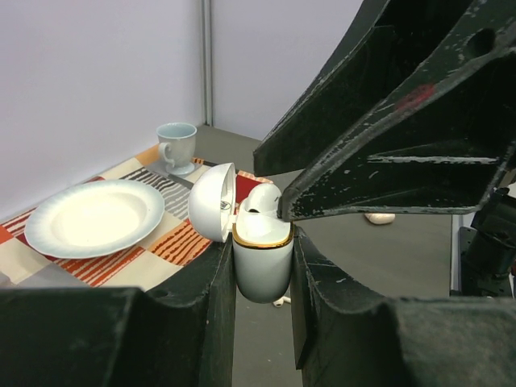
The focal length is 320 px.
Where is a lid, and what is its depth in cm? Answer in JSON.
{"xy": [212, 197], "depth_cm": 10.3}
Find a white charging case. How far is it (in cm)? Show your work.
Pixel: (262, 237)
Endpoints: (208, 170), (289, 280)
Span in pixels = √((289 - 208)² + (280 - 170)²) = 137 px
True span ≈ 4.9 cm
Distance from the camera = focal length · true span / span in pixels = 320 · 4.9 / 137 = 11.4 cm
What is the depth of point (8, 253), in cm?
47.3
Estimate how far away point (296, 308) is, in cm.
10.2
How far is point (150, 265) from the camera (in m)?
0.48
